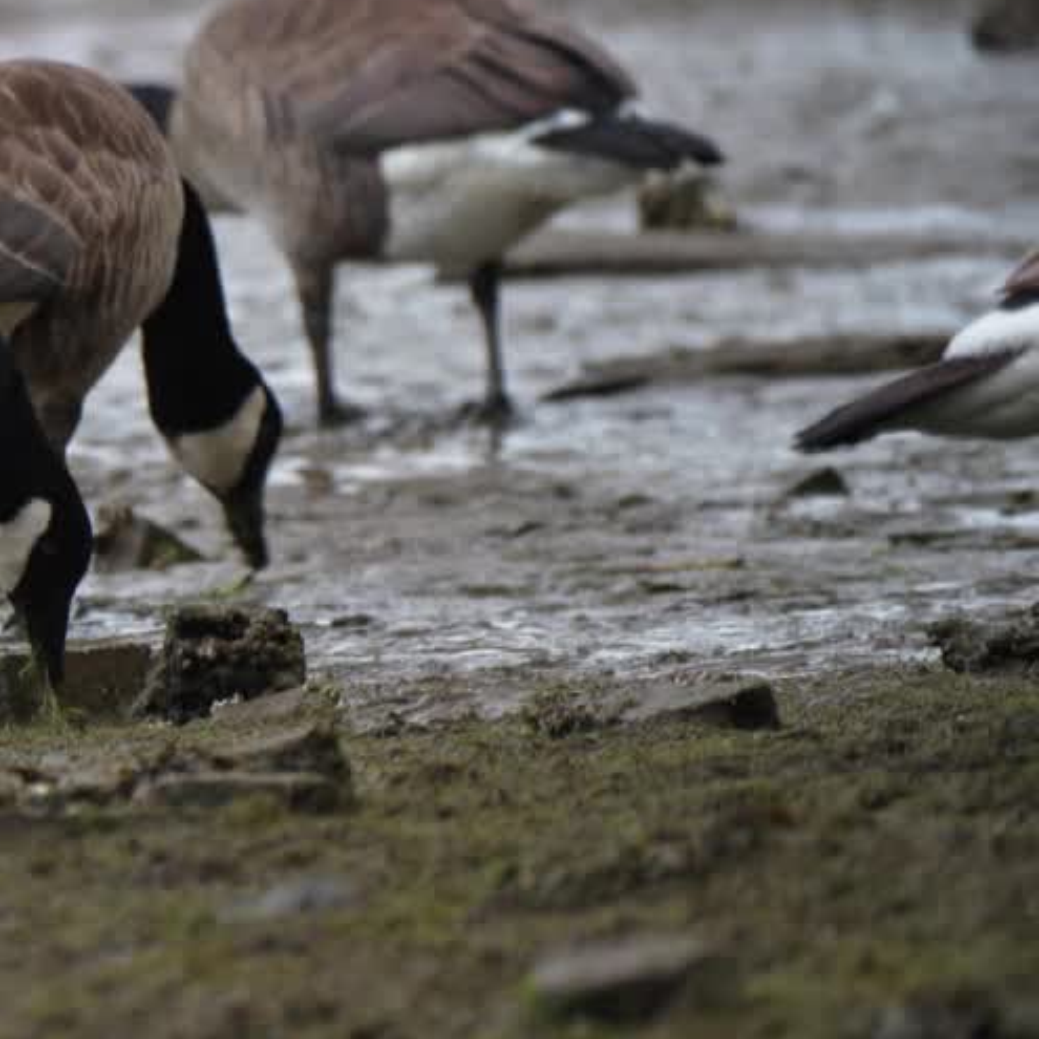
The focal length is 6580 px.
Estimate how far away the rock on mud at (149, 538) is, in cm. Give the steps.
Opposite edges: (95, 555), (203, 556)
True size ~ 28.5 cm
Size in the image = sqrt((203 - 95)**2 + (556 - 555)**2) = 108 px
Depth = focal length * true size / size in the image = 6580 * 28.5 / 108 = 1736.4 cm
